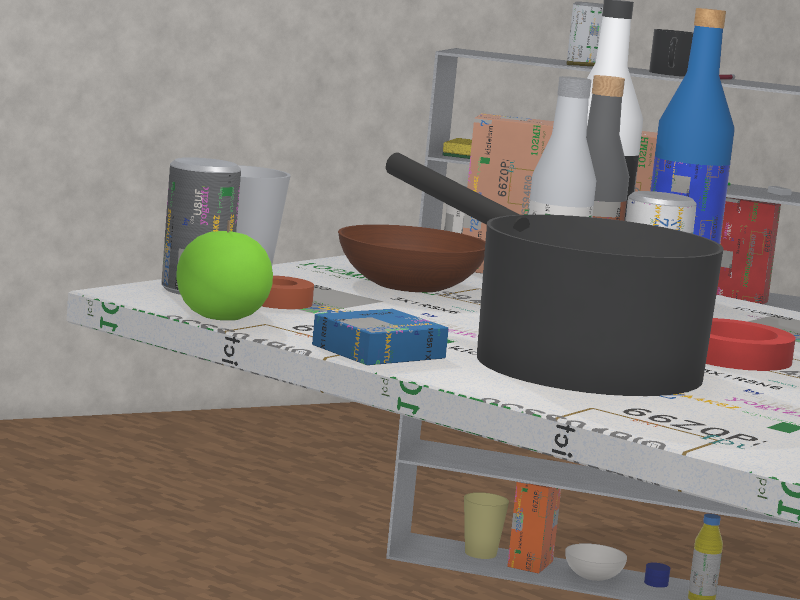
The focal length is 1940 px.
The camera is separated from pixel <456, 307> by 1.87 m.
The image puts pixel <324, 263> at a depth of 2.03 m.
From the viewpoint, the bowl near <411, 263> is farther than the pot near <586, 296> by approximately 0.33 m.
